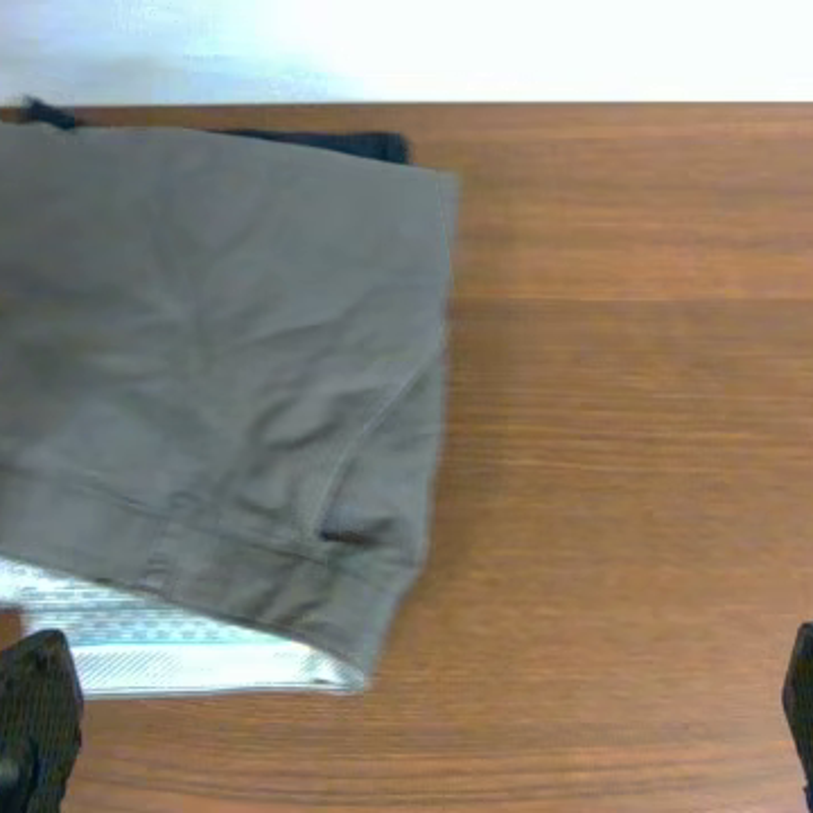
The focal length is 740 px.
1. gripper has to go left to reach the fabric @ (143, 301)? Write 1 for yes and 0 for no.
1
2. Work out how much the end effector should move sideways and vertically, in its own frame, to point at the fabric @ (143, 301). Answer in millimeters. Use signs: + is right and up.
-138, -34
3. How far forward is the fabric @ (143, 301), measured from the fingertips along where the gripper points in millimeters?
260
